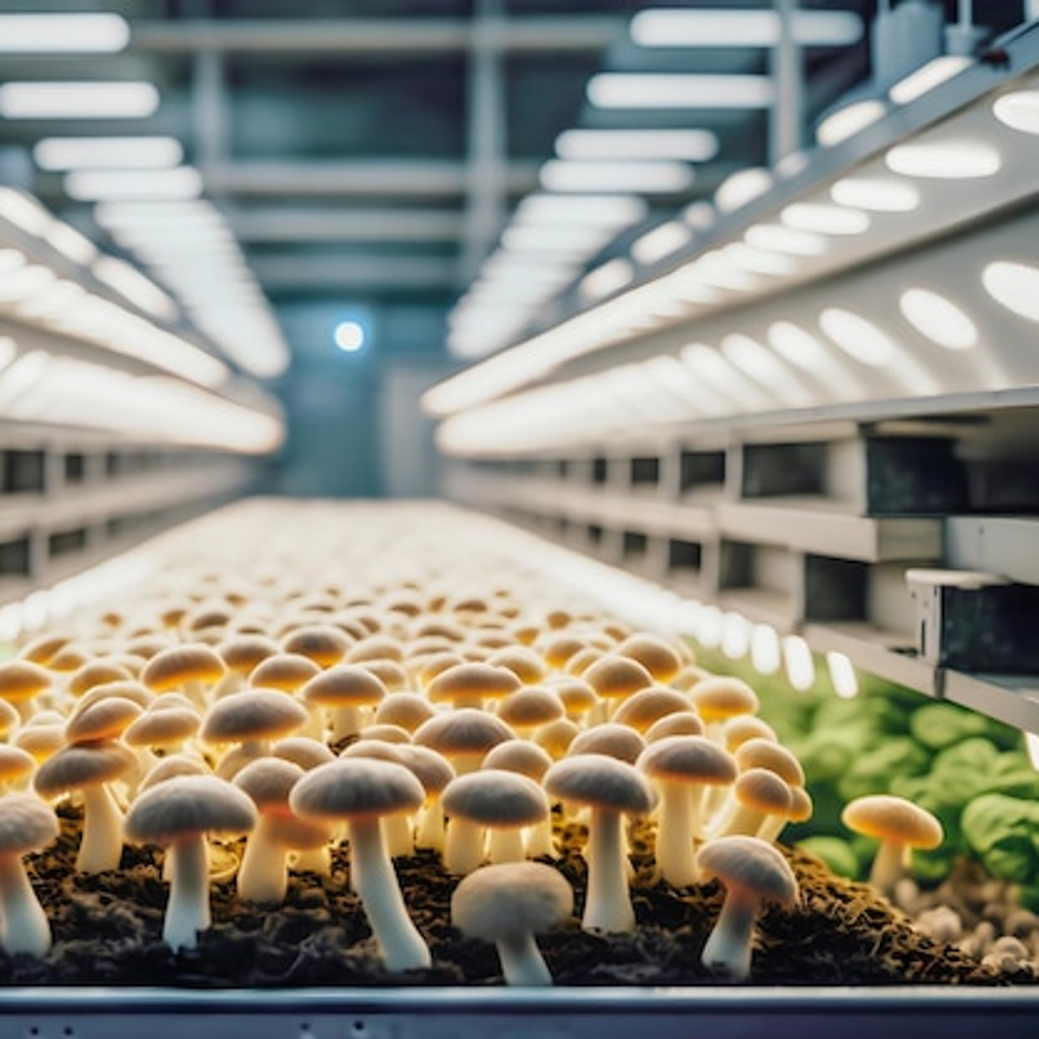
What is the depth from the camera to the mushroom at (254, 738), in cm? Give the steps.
Opposite edges: (217, 773), (305, 708)
Physical size across the view ≈ 5.7 cm
Size in the image = √((305 - 217)² + (773 - 708)²) = 109 px
Focal length ≈ 1200 px
Depth = focal length × physical size / size in the image = 1200 × 5.7 / 109 = 62.8 cm
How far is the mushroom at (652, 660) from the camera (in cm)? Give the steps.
Opposite edges: (630, 636), (678, 674)
Physical size across the view ≈ 4.1 cm
Size in the image = √((678 - 630)² + (674 - 636)²) = 61 px
Depth = focal length × physical size / size in the image = 1200 × 4.1 / 61 = 80.7 cm
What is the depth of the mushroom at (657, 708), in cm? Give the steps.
Opposite edges: (616, 722), (683, 693)
Physical size across the view ≈ 4.3 cm
Size in the image = √((683 - 616)² + (722 - 693)²) = 73 px
Depth = focal length × physical size / size in the image = 1200 × 4.3 / 73 = 70.7 cm
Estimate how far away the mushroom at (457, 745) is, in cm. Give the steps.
Opposite edges: (413, 740), (514, 736)
Physical size across the view ≈ 5.4 cm
Size in the image = √((514 - 413)² + (740 - 736)²) = 101 px
Depth = focal length × physical size / size in the image = 1200 × 5.4 / 101 = 64.2 cm
